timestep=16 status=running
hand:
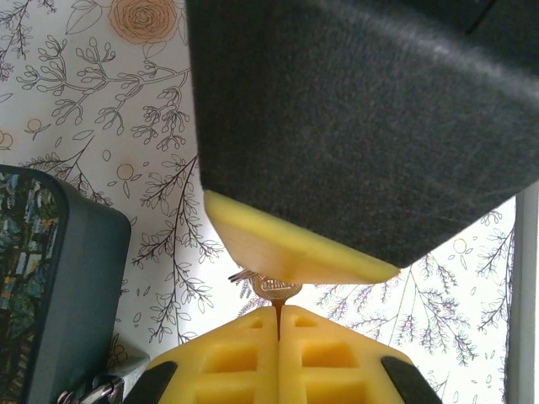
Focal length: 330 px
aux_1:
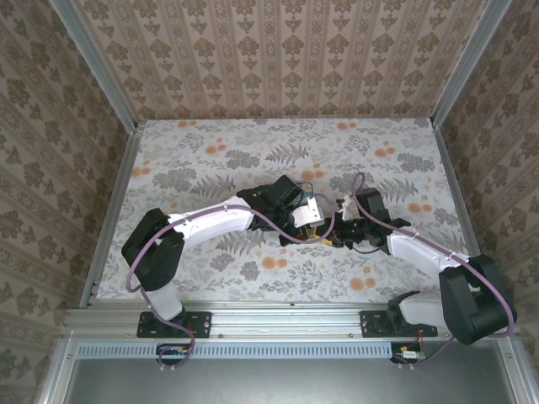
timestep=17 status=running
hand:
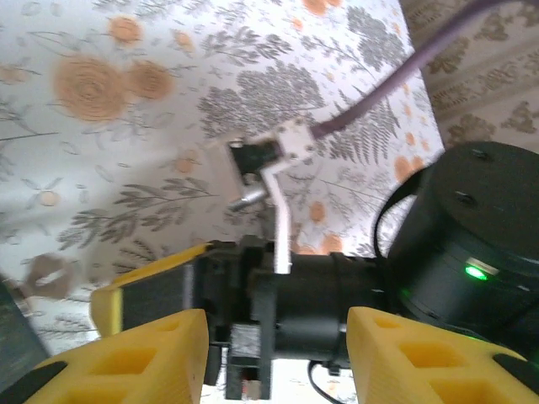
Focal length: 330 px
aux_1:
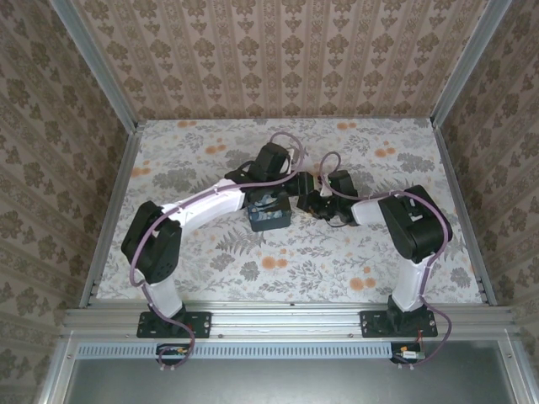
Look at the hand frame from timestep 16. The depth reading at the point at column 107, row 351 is 0.160 m.
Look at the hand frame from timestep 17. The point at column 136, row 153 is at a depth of 0.229 m.
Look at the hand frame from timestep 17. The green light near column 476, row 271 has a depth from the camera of 0.108 m.
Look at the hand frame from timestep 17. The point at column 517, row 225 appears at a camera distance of 0.104 m.
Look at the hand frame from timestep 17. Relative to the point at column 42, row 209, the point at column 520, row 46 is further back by 0.267 m.
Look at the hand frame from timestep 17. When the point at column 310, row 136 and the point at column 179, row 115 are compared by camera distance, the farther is the point at column 179, row 115.
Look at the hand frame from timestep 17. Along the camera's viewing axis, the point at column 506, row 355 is 0.063 m out.
